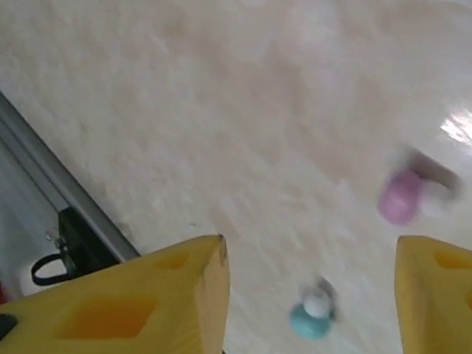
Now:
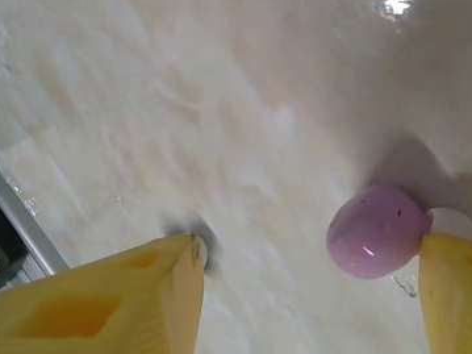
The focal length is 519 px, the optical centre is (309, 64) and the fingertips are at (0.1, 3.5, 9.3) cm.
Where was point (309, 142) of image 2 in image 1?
[358, 193]
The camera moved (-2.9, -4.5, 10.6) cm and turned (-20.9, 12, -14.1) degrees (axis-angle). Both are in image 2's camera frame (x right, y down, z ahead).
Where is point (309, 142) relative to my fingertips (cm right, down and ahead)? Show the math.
In image 1: (358, 193)
Lens distortion: small
With the camera's turn undone = (358, 193) rotated by (20.9, -12, 14.1) degrees = (240, -3)
Shift in y = -3 - 142 = -145 px
Pixels from centre = -3 - 64 = -67 px
Depth = (focal length × move down - pixels from centre × move ahead) / shift = (519 × (-4.5) - (-67) × 10.6) / (-145) = (-2335.5 - (-710.2)) / (-145) = -1625.3 / (-145) = 11.2 cm
Right of the camera = (x - centre x) × depth / focal length = (309 - 309) × 11.2 / 519 = 0.0 cm
Down from the camera = (y - centre y) × depth / focal length = (142 - 64) × 11.2 / 519 = 1.7 cm
From the fingertips = (right, down, depth) - fingertips = (0.0, 1.7, 11.2) - (0.1, 3.5, 9.3) = (-0.1, -1.8, 1.9) cm
Between the fingers? no
